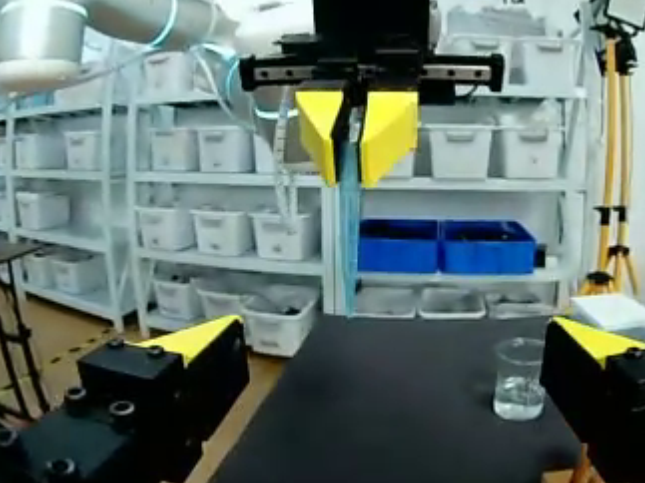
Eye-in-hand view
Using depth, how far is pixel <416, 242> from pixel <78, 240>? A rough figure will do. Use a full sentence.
Measured point to point, pixel <416, 242> and pixel <78, 240> are 208 cm apart.
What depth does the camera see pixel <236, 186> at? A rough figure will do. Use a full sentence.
From the lens, pixel <236, 186> is about 253 cm away.
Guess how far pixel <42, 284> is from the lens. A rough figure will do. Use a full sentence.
Pixel <42, 284> sits 262 cm from the camera.
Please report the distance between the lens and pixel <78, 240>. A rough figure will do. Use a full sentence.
The distance between the lens and pixel <78, 240> is 240 cm.
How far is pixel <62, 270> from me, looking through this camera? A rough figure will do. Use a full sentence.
Along the camera's viewing axis, pixel <62, 270> is 254 cm out.
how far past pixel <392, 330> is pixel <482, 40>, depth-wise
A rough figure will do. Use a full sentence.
Relative to pixel <392, 330>, pixel <482, 40> is further back by 89 cm.
